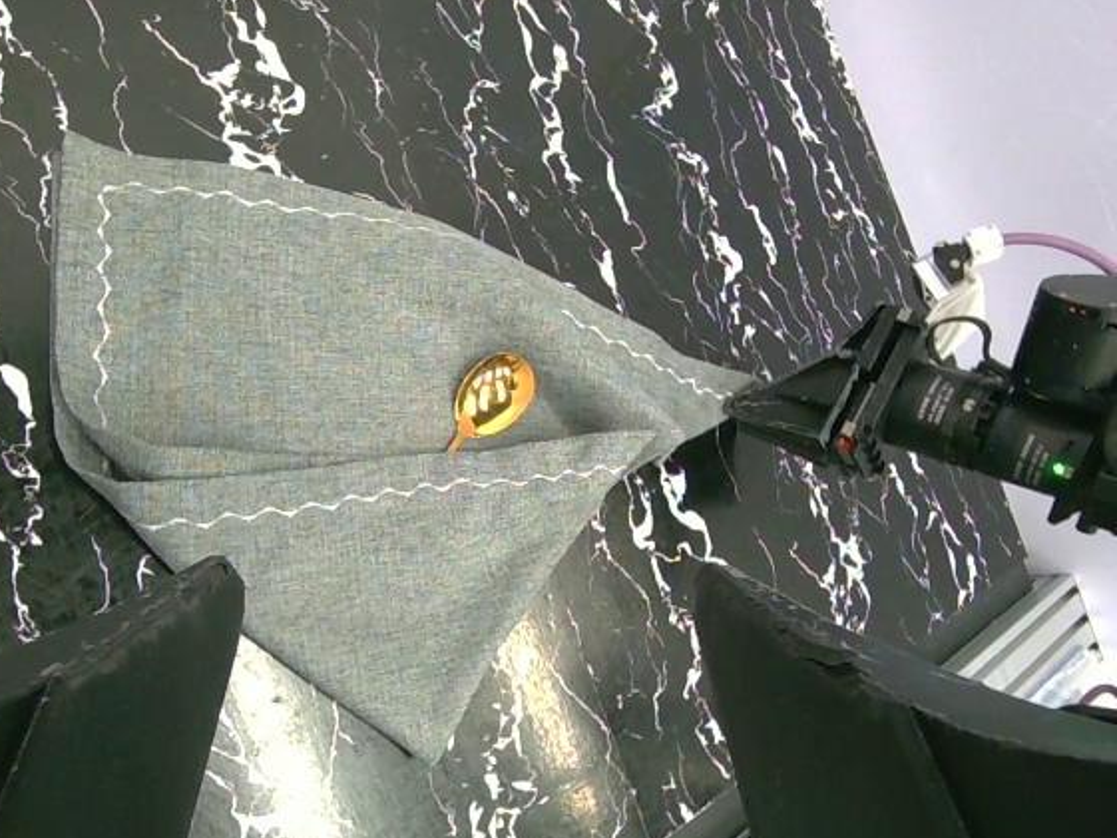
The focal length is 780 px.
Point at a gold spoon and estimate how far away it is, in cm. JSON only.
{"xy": [494, 395], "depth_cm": 45.3}
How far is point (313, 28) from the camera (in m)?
0.464
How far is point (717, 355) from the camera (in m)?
0.579
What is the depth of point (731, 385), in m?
0.561
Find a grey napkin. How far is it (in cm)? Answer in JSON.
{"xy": [269, 339], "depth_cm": 41.2}
